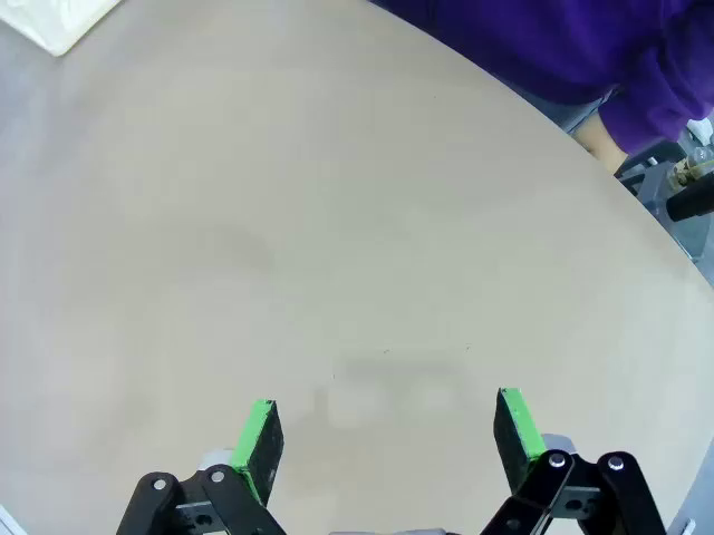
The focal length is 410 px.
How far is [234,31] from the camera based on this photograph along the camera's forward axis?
0.282 m

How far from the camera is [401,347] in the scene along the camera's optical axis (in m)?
0.259

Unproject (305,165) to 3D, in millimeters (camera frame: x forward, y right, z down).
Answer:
(270, -40, -77)

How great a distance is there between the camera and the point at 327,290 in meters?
0.259

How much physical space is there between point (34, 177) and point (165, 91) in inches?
5.21

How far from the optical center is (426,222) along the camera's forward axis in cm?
27.4

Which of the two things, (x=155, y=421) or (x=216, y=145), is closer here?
(x=155, y=421)

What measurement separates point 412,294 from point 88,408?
0.793ft

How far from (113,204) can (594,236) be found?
369 mm

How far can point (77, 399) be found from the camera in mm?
227

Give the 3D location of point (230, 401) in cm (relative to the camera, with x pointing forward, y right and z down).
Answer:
(24.1, -8.4, 8.0)

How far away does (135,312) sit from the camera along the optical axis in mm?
242

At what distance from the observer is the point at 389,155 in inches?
10.97

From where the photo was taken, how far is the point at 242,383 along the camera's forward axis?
244 millimetres

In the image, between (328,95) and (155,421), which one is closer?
(155,421)

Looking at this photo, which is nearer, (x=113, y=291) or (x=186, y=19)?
(x=113, y=291)

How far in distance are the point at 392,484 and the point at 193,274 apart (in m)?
0.191

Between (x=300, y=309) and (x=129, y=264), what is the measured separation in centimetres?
12.4

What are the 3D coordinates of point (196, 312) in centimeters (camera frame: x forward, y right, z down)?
(24.7, -10.7, 2.4)

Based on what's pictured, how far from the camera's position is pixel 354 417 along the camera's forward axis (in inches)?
9.80

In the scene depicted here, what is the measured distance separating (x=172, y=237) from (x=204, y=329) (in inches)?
2.60
